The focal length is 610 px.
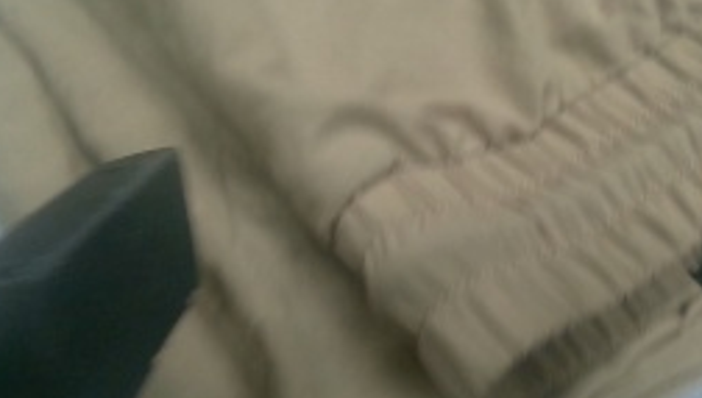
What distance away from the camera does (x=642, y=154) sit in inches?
6.13

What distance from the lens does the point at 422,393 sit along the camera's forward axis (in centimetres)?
12.7

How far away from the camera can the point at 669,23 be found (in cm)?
20.6

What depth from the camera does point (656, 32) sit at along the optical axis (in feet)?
0.671

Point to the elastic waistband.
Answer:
(611, 204)
